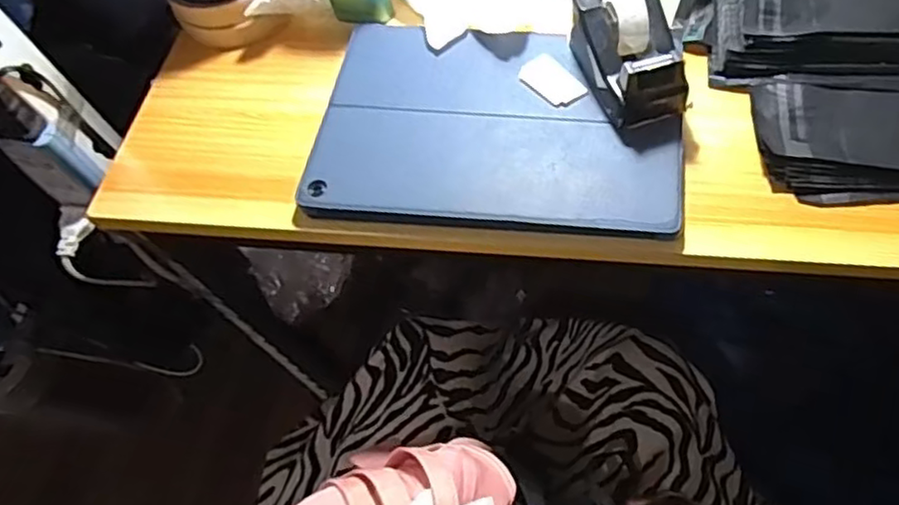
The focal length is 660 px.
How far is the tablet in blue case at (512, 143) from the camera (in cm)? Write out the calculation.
Opposite edges: (321, 121), (682, 143)
True size ~ 24.2 cm
Apparent size = sqrt((682 - 321)**2 + (143 - 121)**2) = 362 px
Distance from the camera = focal length * true size / apparent size = 660 * 24.2 / 362 = 44.1 cm
